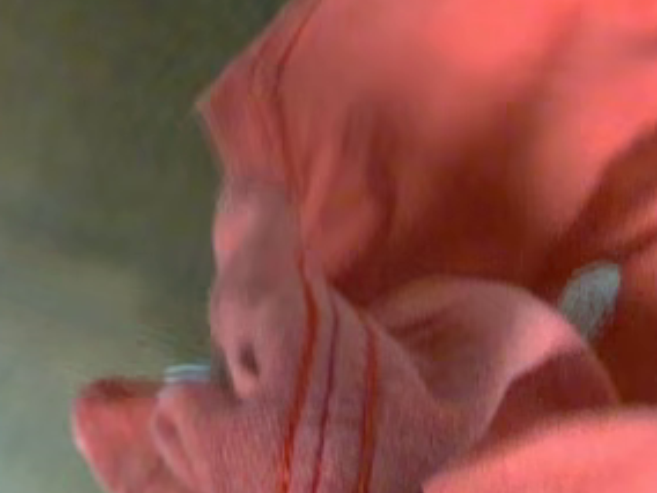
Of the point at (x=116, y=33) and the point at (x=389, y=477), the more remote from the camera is the point at (x=116, y=33).
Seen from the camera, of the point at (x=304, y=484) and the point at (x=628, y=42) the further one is the point at (x=628, y=42).
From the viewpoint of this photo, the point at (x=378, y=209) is 27.5 cm away.
